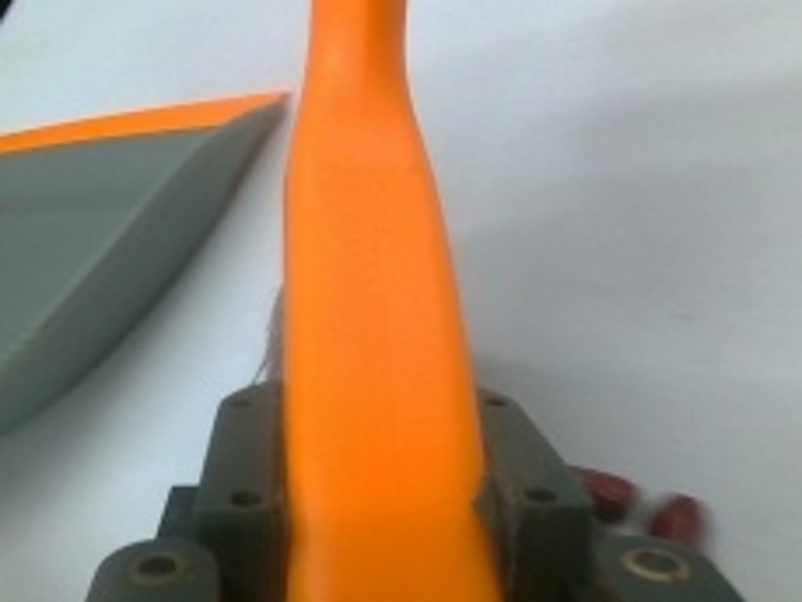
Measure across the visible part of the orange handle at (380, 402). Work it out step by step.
Physical size ≈ 2.1 cm
Edges: (285, 402), (474, 402)
Size in pixels = 474 − 285 = 189 px
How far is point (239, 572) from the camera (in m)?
0.077
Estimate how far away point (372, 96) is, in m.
0.095
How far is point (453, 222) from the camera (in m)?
0.161
